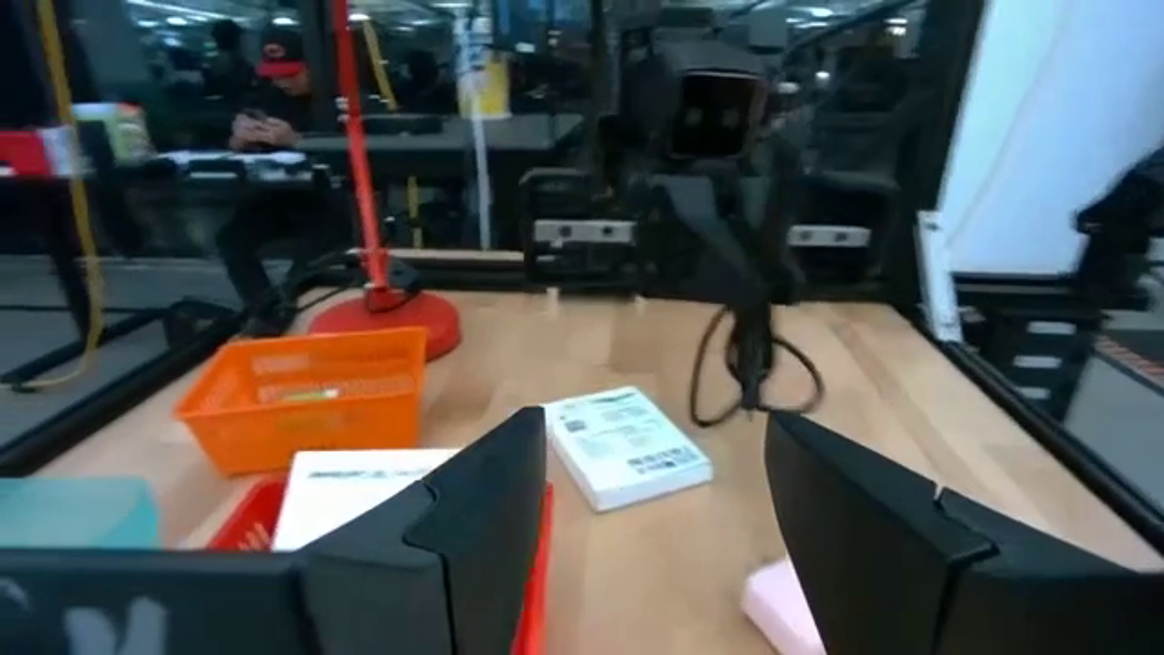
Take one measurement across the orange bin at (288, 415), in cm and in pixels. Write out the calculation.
Actual span: about 15.2 cm
Opposite edges: (175, 412), (418, 393)
Span in pixels = sqrt((418 - 175)^2 + (412 - 393)^2) = 244 px
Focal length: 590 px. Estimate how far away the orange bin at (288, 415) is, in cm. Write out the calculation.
Depth = focal length * actual span / span in pixels = 590 * 15.2 / 244 = 36.8 cm
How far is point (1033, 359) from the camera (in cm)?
71.4
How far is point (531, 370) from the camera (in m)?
0.548
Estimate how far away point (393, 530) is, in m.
0.061
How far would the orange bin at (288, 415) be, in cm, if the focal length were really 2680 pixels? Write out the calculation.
Depth = focal length * actual span / span in pixels = 2680 * 15.2 / 244 = 167.0 cm
